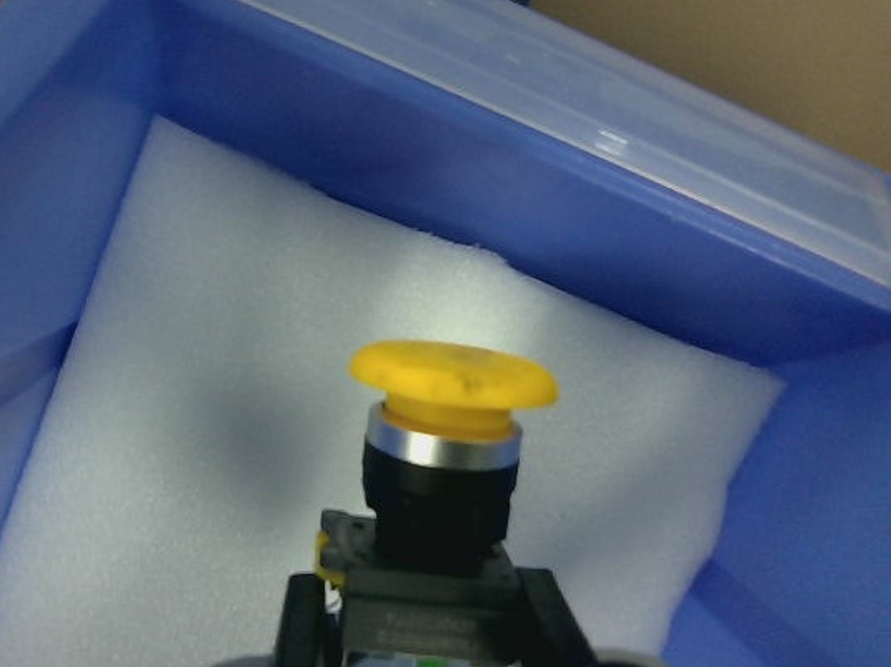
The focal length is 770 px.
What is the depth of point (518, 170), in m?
0.157
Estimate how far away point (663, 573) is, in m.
0.208
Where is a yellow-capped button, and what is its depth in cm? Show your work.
Pixel: (460, 391)
Opposite edges: (354, 375), (544, 404)
Size in pixels = sqrt((544 - 354)^2 + (404 - 375)^2) = 192 px
Physical size ≈ 3.9 cm
Distance = focal length * physical size / size in pixels = 770 * 3.9 / 192 = 15.6 cm
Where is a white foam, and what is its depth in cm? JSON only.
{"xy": [204, 424], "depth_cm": 19.1}
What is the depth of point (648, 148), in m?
0.153
